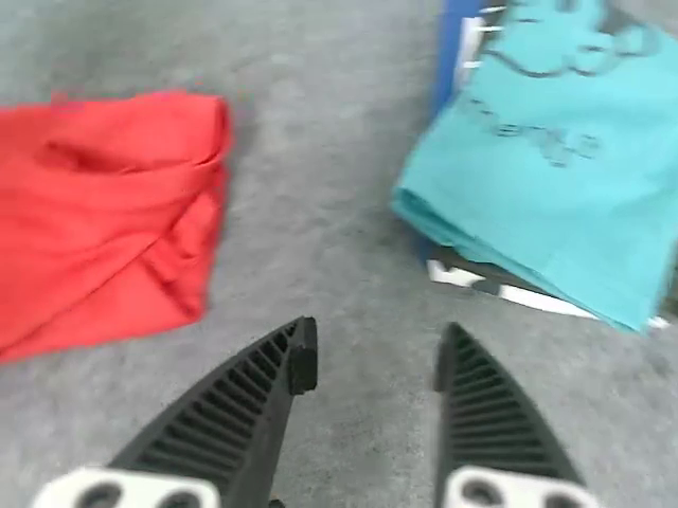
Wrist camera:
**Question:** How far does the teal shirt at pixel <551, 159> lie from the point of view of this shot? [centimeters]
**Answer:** It's 25.0 cm away.

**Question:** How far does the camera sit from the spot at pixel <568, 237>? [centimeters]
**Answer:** Roughly 23.8 cm from the viewpoint.

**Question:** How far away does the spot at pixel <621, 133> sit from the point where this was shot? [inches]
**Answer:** Depth: 10.0 in.

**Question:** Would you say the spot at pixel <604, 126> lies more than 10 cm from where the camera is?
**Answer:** Yes

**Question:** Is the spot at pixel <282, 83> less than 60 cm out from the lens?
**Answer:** Yes

